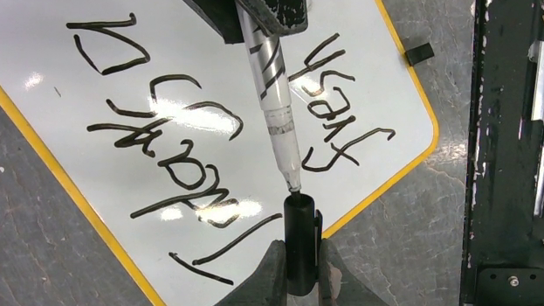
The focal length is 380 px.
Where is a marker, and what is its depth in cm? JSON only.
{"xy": [262, 45], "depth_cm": 10.5}
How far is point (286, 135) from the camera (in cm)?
11.8
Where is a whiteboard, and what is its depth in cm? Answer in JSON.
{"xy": [74, 46], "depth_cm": 22.0}
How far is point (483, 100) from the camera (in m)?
0.357
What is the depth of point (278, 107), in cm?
11.4
